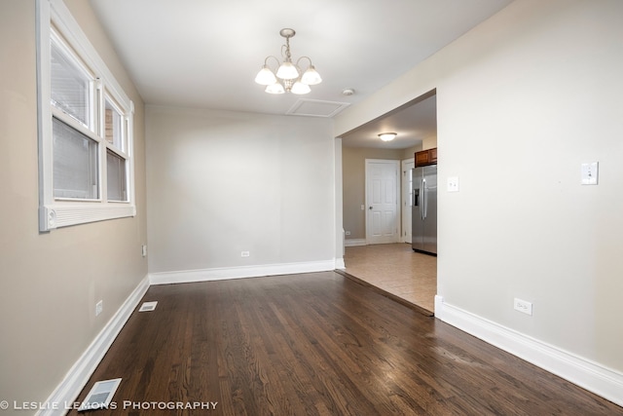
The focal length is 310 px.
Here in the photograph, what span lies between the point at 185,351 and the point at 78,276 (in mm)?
943

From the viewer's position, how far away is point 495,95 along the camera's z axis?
2439 millimetres

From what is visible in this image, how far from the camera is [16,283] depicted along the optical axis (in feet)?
4.23

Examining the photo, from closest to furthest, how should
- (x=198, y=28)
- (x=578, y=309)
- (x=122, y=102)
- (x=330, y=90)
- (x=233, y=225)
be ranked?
1. (x=578, y=309)
2. (x=198, y=28)
3. (x=122, y=102)
4. (x=330, y=90)
5. (x=233, y=225)

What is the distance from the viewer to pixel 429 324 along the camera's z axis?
2865 millimetres

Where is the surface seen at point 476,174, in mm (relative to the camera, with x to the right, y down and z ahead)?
(1389, -279, 2631)

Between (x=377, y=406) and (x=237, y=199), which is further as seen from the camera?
(x=237, y=199)

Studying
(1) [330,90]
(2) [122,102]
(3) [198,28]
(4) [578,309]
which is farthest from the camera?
(1) [330,90]

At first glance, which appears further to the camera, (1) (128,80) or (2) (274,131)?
(2) (274,131)

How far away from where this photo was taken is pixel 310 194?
204 inches

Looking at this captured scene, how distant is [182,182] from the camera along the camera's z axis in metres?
4.53

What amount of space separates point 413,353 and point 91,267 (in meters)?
2.38

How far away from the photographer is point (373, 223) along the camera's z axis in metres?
8.30

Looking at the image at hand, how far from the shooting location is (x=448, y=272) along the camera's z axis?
294 centimetres

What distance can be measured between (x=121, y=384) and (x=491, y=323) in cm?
268

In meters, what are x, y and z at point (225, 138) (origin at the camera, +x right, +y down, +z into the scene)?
(-1.30, -1.05, 4.73)

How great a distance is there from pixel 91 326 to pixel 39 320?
78cm

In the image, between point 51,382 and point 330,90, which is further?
point 330,90

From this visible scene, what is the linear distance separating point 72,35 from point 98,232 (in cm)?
131

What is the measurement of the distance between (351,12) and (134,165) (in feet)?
9.46

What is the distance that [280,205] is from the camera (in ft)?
16.5

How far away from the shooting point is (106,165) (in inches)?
105

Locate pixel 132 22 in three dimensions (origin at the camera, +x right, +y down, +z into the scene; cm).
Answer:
(-139, -144, 244)
